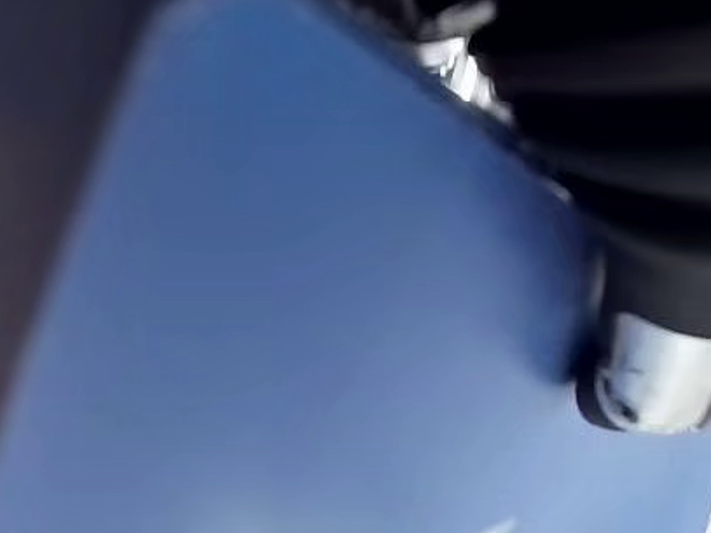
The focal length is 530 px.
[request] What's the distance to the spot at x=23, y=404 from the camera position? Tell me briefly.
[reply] Its depth is about 43 mm.
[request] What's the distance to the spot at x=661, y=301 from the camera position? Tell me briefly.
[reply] Its depth is about 61 mm.
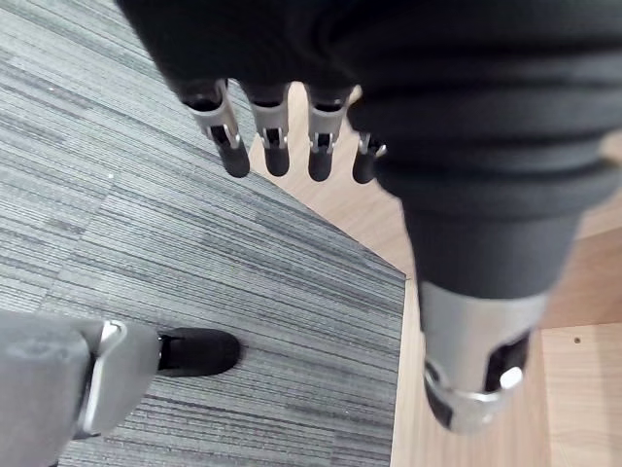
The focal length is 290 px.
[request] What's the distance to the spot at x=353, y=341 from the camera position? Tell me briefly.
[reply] Its depth is about 551 mm.
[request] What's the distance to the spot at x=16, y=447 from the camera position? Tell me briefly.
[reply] Its depth is about 115 mm.
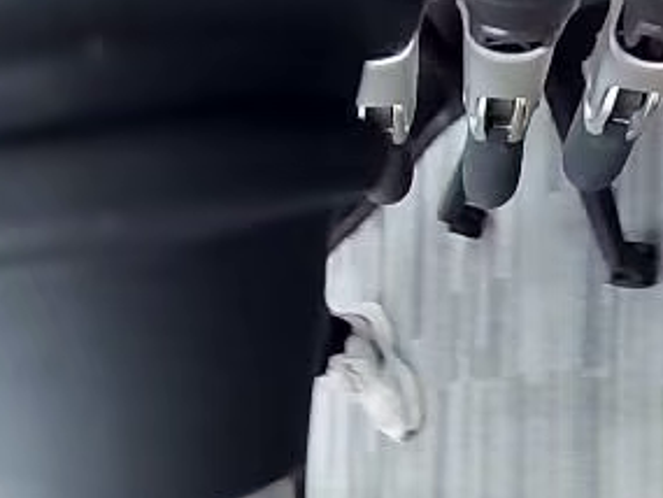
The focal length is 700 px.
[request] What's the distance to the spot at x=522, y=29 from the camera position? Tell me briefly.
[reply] Its depth is about 130 mm.
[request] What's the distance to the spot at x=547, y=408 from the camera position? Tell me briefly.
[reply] Its depth is about 942 mm.
